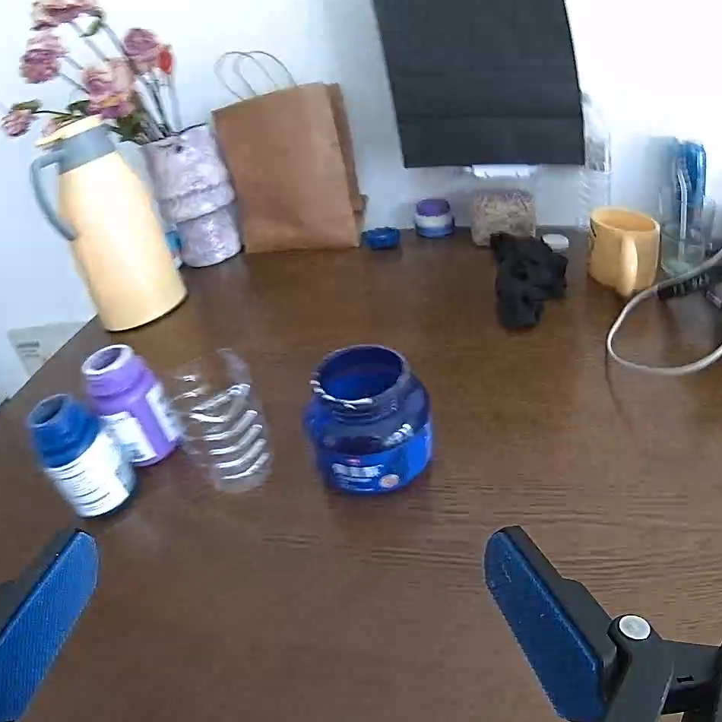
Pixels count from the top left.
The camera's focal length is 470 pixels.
Would a block dropped immediately to the image-right of the yellow thermos @ (113, 231) crowd the space between the yellow thermos @ (113, 231) and the wide blue jar @ (368, 421)?
Yes.
After trading the spots of the yellow thermos @ (113, 231) and the wide blue jar @ (368, 421), which way would the yellow thermos @ (113, 231) have moved in the picture, left or right?
Right.
Compared with the yellow thermos @ (113, 231), does the wide blue jar @ (368, 421) need the focus ring turned more toward minimum focus?
Yes.
